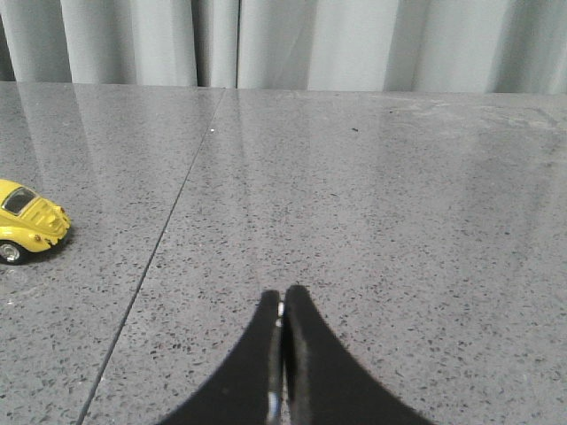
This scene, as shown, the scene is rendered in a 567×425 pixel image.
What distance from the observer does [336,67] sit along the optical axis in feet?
2.223

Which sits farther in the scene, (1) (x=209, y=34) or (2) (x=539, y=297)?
(1) (x=209, y=34)

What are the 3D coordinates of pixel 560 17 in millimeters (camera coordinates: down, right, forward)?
(-268, 406, 636)

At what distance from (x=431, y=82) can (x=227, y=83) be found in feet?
1.056

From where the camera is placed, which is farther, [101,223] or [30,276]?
[101,223]

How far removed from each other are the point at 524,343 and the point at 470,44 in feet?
1.855

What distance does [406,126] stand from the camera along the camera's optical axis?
518 millimetres

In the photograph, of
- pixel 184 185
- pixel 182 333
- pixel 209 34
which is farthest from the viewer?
pixel 209 34

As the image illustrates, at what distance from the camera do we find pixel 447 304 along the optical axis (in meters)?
0.236

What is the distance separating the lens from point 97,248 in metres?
0.274

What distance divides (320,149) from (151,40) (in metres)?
0.349

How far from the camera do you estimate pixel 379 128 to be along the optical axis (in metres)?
0.508

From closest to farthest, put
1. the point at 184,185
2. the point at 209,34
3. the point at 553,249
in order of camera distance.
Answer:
the point at 553,249 → the point at 184,185 → the point at 209,34

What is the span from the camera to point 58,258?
0.864 feet

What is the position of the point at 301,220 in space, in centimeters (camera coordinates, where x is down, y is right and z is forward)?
(1.3, 1.5, 31.1)

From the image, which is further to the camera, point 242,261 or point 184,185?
point 184,185

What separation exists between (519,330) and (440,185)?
171 mm

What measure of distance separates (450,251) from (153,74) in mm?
534

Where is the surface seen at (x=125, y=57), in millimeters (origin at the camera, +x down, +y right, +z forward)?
(-219, -236, 666)

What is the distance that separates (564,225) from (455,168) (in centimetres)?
11.0

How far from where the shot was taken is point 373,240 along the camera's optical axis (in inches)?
11.45

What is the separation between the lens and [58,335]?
0.684 feet

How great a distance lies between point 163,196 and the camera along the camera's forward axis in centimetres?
34.0
